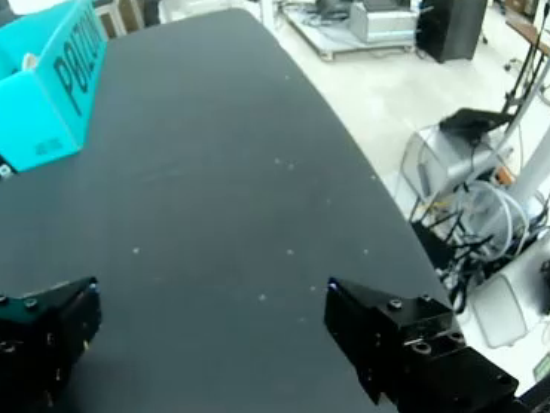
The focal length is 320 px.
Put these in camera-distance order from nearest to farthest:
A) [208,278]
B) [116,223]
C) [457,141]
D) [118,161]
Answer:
[208,278], [116,223], [118,161], [457,141]

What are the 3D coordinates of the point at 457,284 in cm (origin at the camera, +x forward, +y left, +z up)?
(91.4, -62.6, -27.1)

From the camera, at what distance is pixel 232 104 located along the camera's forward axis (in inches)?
17.52

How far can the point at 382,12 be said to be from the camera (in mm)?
1638

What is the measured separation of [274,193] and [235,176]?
5.3 centimetres

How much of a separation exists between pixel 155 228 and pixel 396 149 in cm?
130.0

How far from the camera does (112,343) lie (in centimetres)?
25.4

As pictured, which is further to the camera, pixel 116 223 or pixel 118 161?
pixel 118 161

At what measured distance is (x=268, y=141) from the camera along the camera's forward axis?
0.399 m

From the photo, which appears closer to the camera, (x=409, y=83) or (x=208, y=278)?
(x=208, y=278)

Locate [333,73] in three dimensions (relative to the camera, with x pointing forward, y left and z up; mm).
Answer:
(1742, -377, 774)

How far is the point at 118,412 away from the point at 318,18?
2.448 metres

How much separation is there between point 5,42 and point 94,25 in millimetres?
257

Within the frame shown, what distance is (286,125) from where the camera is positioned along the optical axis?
416 mm

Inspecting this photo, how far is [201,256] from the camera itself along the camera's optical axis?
1.020 feet

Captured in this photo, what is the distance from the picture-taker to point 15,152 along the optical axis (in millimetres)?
344

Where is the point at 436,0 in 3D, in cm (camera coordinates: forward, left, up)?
(154.2, -114.8, 126.7)

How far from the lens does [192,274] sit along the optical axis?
300mm

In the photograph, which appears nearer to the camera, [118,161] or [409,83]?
[118,161]

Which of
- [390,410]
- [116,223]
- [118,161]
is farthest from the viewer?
[118,161]

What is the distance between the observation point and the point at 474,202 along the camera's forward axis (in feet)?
2.945

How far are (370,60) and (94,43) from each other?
1.771m

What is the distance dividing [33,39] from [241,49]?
0.511 meters
